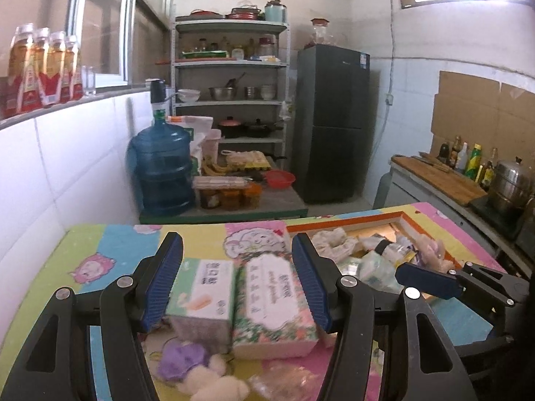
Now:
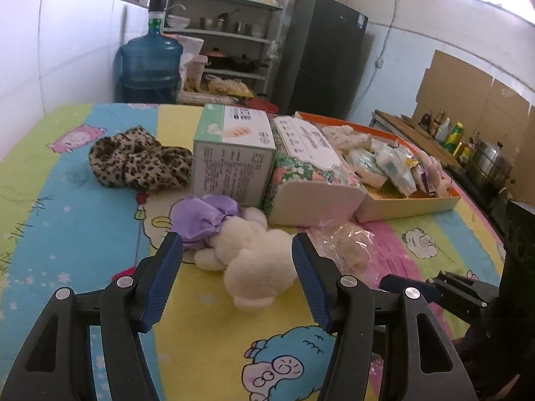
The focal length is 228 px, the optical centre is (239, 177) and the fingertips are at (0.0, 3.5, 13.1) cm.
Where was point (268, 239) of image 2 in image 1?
[218, 384]
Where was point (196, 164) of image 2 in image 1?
[173, 324]
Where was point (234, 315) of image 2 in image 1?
out of view
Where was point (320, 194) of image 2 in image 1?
[268, 348]
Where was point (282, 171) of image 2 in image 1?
[236, 333]
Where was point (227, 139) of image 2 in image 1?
[191, 312]
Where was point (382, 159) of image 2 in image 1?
[365, 274]
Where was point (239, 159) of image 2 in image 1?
[202, 324]
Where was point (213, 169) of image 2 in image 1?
[186, 328]
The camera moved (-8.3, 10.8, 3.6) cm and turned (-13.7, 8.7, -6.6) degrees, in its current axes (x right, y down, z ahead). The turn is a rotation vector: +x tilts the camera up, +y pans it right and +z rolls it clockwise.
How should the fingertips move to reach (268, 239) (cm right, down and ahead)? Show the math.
Same point in image 1: (218, 384)
Lens distortion: too large to triangulate
Depth ≈ 14.4 cm
Right of the camera = (x - centre x) · depth / focal length = (268 - 239) · 14.4 / 228 = 1.8 cm
Down from the camera = (y - centre y) · depth / focal length = (239 - 177) · 14.4 / 228 = 3.9 cm
From the fingertips = (right, down, depth) - fingertips = (1.8, 3.9, 14.4) - (0.0, 3.5, 13.1) = (1.8, 0.4, 1.3) cm
If I closed now, would that point be between the fingertips? maybe
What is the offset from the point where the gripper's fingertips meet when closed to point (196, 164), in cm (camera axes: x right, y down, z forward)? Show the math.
Same point in image 1: (173, 324)
Lens distortion: too large to triangulate
Depth ≈ 18.2 cm
Right of the camera = (x - centre x) · depth / focal length = (196 - 239) · 18.2 / 228 = -3.4 cm
Down from the camera = (y - centre y) · depth / focal length = (164 - 177) · 18.2 / 228 = -1.0 cm
From the fingertips = (right, down, depth) - fingertips = (-3.4, -1.0, 18.2) - (0.0, 3.5, 13.1) = (-3.4, -4.5, 5.1) cm
If I closed now, would that point be between the fingertips? no
